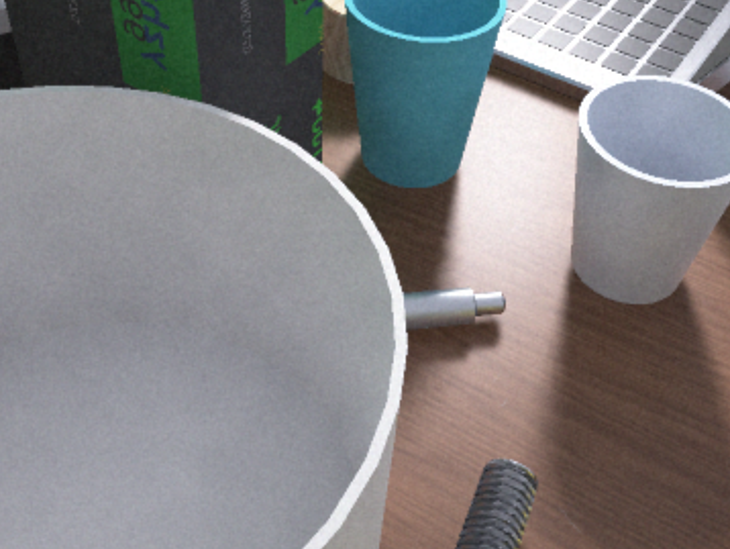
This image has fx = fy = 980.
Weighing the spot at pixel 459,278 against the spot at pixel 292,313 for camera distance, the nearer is the spot at pixel 292,313.
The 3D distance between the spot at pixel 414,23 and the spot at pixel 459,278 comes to 12.5 cm.
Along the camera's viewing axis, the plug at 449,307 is 39.4 cm out.
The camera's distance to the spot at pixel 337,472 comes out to 35.2 cm.
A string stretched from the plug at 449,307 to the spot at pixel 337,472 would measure 8.3 cm.
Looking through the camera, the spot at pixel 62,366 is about 37.9 cm away.
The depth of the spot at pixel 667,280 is 40.5 cm.
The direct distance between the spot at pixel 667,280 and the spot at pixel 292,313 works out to 16.1 cm.
